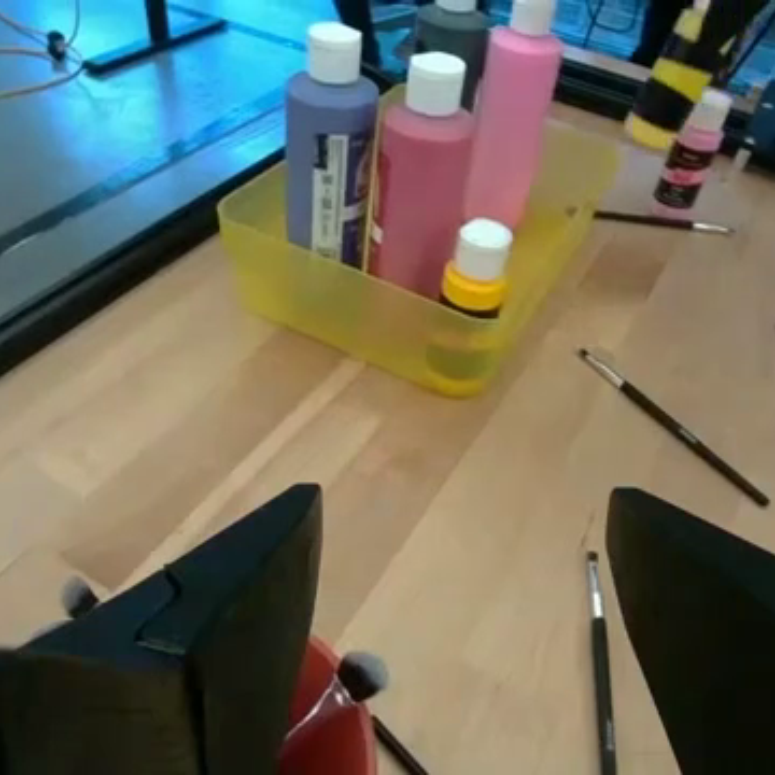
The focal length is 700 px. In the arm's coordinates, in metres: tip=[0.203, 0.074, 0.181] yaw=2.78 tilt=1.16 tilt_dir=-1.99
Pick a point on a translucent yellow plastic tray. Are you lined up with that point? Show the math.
Translucent yellow plastic tray: pixel (442, 347)
Where the gripper would land if lowered straight down: below the image
Offset right in the image: about 0.032 m
Offset up in the image: about 0.225 m
Image right, in the arm's axes = (cos(yaw), sin(yaw)) = (cos(2.78), sin(2.78)) = (-0.935, 0.354)
Image up, in the arm's axes = (-sin(yaw), cos(yaw)) = (-0.354, -0.935)
Move = offset right * image right + offset up * image up = 0.032 * (-0.935, 0.354) + 0.225 * (-0.354, -0.935) = (-0.110, -0.199) m
Target = tip + move = (0.203, 0.074) + (-0.110, -0.199) = (0.093, -0.125) m
Length of the move = sqrt((-0.110)^2 + (-0.199)^2) = 0.227 m
Lined up (within 0.02 m)? 0.227 >= 0.02, so no
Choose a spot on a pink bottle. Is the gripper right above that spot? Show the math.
Pink bottle: pixel (513, 95)
Where the gripper would land if lowered straight down: below the image
Offset right in the image: about 0.075 m
Offset up in the image: about 0.401 m
Image right, in the arm's axes = (cos(yaw), sin(yaw)) = (cos(2.78), sin(2.78)) = (-0.935, 0.354)
Image up, in the arm's axes = (-sin(yaw), cos(yaw)) = (-0.354, -0.935)
Move = offset right * image right + offset up * image up = 0.075 * (-0.935, 0.354) + 0.401 * (-0.354, -0.935) = (-0.212, -0.348) m
Target = tip + move = (0.203, 0.074) + (-0.212, -0.348) = (-0.009, -0.274) m
Length of the move = sqrt((-0.212)^2 + (-0.348)^2) = 0.407 m
Lined up (within 0.02 m)? 0.407 >= 0.02, so no
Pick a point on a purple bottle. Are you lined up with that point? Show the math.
Purple bottle: pixel (332, 95)
Where the gripper would land if lowered straight down: below the image
Offset right in the image: about -0.038 m
Offset up in the image: about 0.297 m
Image right, in the arm's axes = (cos(yaw), sin(yaw)) = (cos(2.78), sin(2.78)) = (-0.935, 0.354)
Image up, in the arm's axes = (-sin(yaw), cos(yaw)) = (-0.354, -0.935)
Move = offset right * image right + offset up * image up = -0.038 * (-0.935, 0.354) + 0.297 * (-0.354, -0.935) = (-0.070, -0.291) m
Target = tip + move = (0.203, 0.074) + (-0.070, -0.291) = (0.133, -0.217) m
Length of the move = sqrt((-0.070)^2 + (-0.291)^2) = 0.299 m
Lined up (within 0.02 m)? 0.299 >= 0.02, so no
